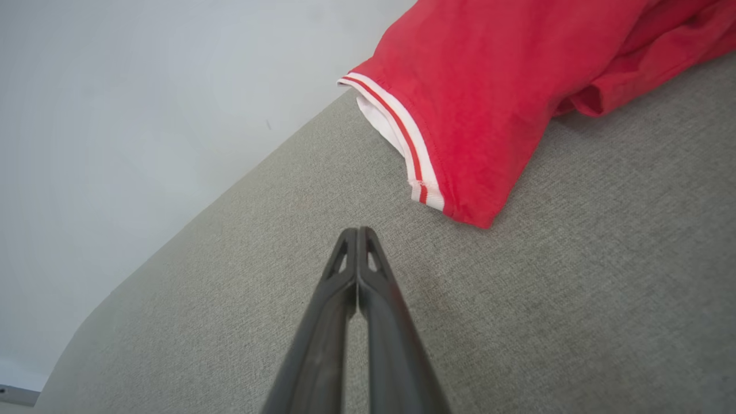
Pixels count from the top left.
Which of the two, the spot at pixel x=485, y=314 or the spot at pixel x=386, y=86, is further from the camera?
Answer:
The spot at pixel x=386, y=86
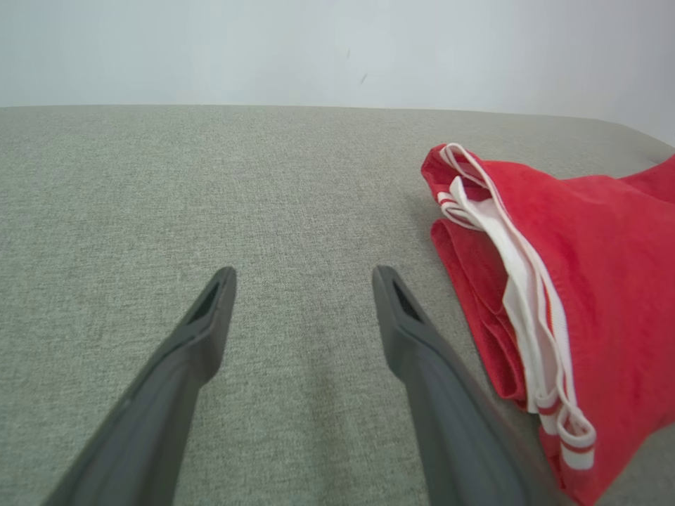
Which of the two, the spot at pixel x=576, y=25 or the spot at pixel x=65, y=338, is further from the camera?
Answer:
The spot at pixel x=576, y=25
